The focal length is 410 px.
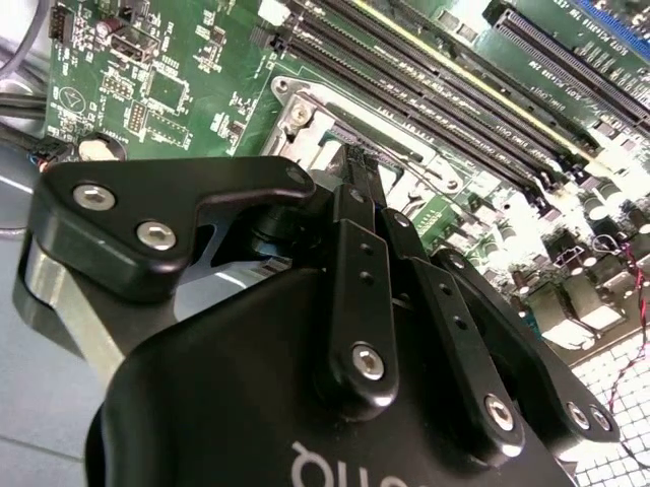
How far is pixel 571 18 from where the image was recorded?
0.498ft

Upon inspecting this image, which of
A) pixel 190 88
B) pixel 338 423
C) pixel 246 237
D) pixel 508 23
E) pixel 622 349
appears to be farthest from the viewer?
pixel 622 349

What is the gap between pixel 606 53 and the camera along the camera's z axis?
0.158 meters

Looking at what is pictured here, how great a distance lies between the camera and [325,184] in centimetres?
13.7

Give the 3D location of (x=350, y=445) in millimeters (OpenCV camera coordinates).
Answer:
(4, 32, 62)

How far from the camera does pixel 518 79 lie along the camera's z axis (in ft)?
0.549

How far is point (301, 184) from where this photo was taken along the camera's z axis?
0.117 meters

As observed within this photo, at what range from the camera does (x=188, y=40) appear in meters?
0.170

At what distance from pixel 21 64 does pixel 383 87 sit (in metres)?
0.181

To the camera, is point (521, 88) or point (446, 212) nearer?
point (521, 88)

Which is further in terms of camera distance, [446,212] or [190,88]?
[446,212]

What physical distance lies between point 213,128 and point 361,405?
16.6cm

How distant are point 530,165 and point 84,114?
21.7 cm

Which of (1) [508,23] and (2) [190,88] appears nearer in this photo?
(1) [508,23]

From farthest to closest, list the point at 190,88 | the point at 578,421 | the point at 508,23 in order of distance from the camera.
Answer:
the point at 190,88, the point at 508,23, the point at 578,421

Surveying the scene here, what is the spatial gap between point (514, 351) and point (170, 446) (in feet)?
0.292

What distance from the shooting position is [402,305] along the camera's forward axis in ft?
0.332

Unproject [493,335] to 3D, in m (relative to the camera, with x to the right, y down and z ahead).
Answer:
(0.047, 0.026, 0.111)

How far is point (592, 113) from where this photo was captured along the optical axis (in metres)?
0.174

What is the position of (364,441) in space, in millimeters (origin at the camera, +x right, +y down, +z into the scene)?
(7, 32, 64)

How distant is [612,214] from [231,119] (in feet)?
0.653

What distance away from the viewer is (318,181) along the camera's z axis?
0.138m

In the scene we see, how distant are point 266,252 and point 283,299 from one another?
1.43 inches
